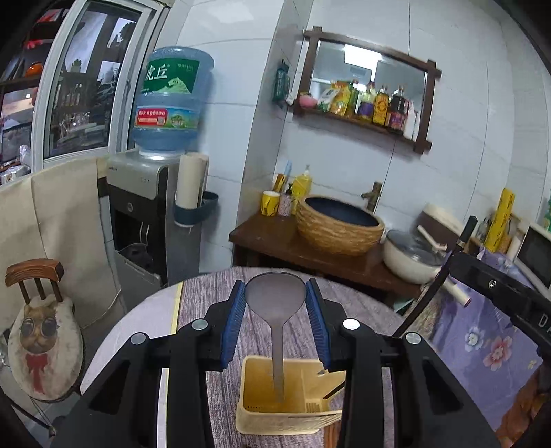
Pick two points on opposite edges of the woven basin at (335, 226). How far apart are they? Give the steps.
Physical size ≈ 33.4 cm
Edge pixels: (296, 214), (378, 240)
Size in the image = √((378 − 296)² + (240 − 214)²) = 86 px
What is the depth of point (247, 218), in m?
0.95
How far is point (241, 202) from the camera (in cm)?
83.1
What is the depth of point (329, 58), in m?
0.82
